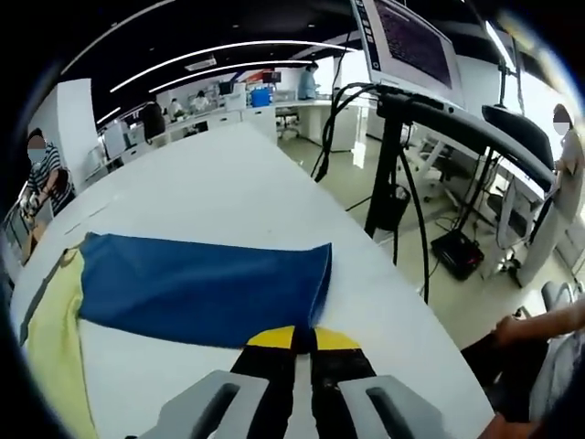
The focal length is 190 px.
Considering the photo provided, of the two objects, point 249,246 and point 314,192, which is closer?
point 249,246

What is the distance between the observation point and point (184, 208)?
0.255 metres

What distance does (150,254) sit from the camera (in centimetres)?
16.9

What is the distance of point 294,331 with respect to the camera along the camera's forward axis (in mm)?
99

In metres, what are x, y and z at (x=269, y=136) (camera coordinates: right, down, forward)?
(-0.356, -1.179, 2.051)

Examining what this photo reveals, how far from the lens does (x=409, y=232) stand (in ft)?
4.221

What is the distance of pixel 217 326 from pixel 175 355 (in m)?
0.044

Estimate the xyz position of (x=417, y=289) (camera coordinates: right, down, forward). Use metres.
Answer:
(0.689, 0.309, 0.955)

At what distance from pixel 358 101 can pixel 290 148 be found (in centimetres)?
130.9

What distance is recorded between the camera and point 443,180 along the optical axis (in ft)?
5.295

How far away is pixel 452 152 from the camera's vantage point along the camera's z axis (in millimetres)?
1402

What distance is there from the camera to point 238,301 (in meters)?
0.137

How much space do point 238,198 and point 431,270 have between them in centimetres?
124.7

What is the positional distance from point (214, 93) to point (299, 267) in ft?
19.404

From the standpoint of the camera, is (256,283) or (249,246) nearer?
(256,283)

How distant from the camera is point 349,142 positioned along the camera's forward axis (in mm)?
2534

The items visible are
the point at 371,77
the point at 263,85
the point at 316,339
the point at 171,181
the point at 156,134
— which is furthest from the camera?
the point at 263,85
